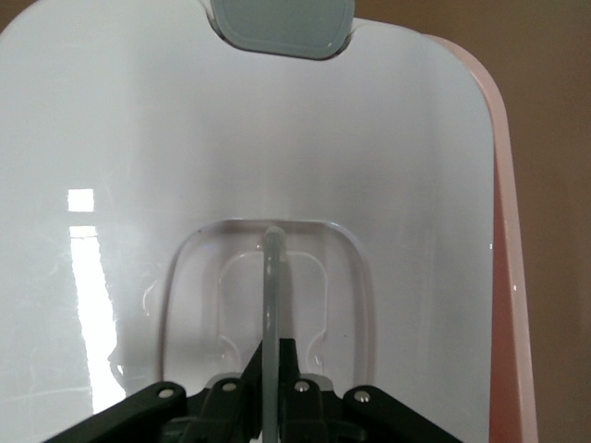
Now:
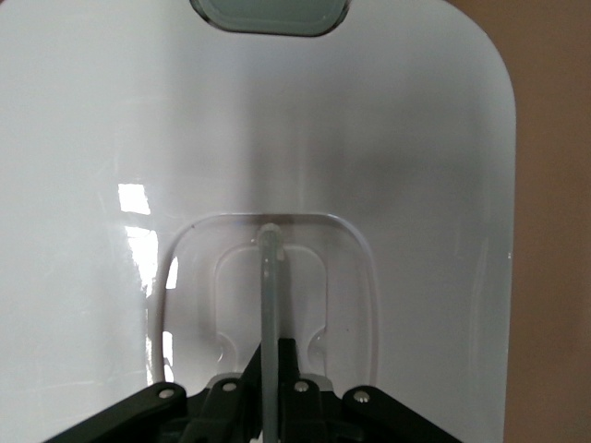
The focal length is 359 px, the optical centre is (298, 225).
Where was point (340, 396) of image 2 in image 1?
moved
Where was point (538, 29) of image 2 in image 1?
[505, 65]
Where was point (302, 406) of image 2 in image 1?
on the gripper
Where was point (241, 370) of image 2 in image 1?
moved
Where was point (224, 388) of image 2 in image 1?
on the gripper
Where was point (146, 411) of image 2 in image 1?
on the gripper
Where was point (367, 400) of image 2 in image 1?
on the gripper
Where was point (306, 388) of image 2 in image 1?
on the gripper
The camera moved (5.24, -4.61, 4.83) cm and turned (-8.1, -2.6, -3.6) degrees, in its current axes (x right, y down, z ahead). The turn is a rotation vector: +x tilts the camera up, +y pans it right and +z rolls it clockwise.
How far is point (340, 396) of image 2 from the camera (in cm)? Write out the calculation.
Same point in image 1: it moved, so can't triangulate
Depth by eye ≈ 19.7 cm
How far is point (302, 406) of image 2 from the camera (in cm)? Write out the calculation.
Same point in image 1: it moves with the camera, so can't triangulate
Depth by eye ≈ 10.4 cm
